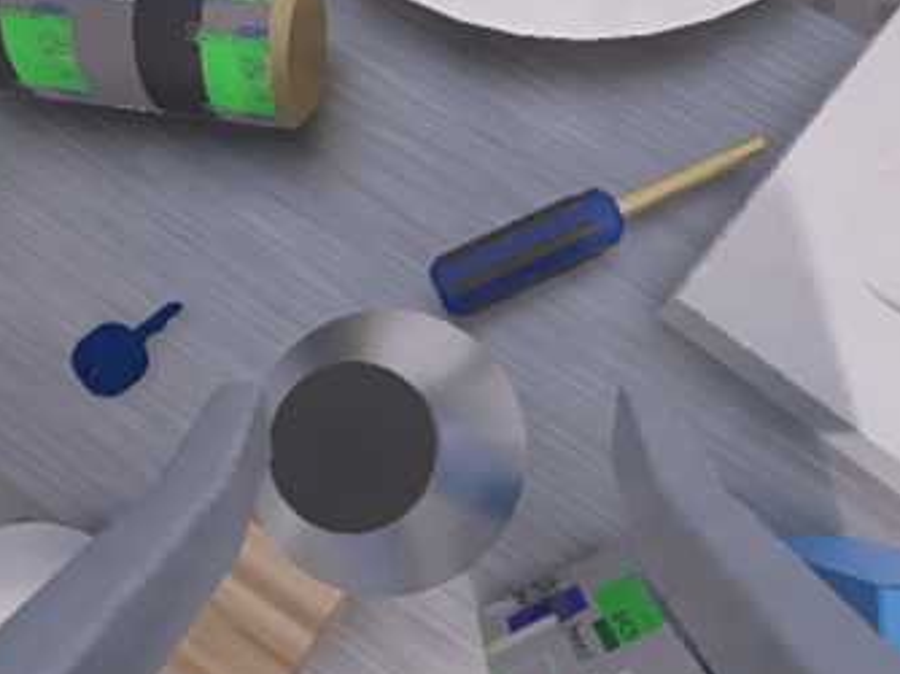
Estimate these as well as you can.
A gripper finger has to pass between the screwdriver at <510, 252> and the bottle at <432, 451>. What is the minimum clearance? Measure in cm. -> 1.4
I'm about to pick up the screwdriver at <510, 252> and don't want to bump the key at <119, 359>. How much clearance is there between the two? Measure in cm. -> 8.9
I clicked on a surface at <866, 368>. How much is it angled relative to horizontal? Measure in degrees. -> 0
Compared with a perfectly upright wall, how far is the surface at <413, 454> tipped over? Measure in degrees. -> 90
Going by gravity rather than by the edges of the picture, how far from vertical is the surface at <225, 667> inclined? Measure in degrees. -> 90
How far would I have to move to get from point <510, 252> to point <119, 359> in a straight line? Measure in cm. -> 14.1
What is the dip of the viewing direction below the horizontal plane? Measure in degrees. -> 81
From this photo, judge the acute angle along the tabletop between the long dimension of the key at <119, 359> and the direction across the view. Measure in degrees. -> 38
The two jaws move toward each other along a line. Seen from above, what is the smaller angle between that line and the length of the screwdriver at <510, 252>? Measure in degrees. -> 25
